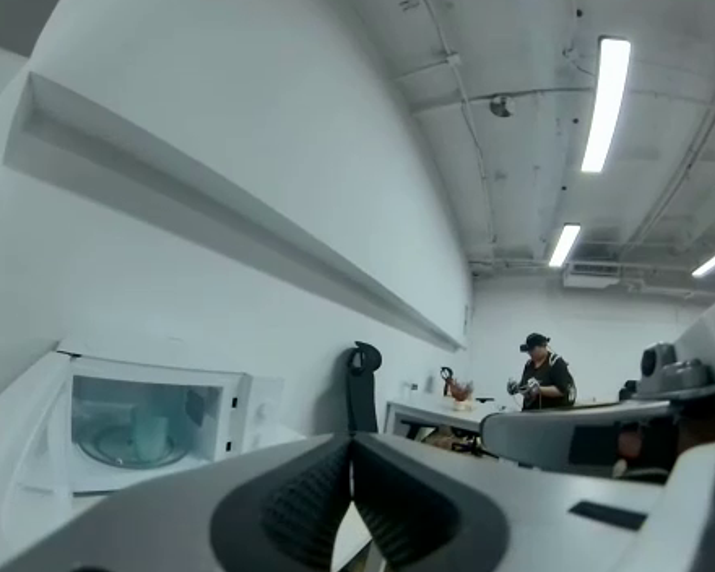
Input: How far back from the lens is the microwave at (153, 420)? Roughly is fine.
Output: around 33 cm
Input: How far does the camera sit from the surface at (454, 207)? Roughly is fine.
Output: around 290 cm
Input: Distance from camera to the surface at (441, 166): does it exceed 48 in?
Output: yes
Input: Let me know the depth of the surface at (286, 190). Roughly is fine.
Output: around 74 cm
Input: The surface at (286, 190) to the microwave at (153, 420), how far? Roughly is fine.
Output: around 69 cm
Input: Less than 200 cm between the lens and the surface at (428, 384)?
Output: no
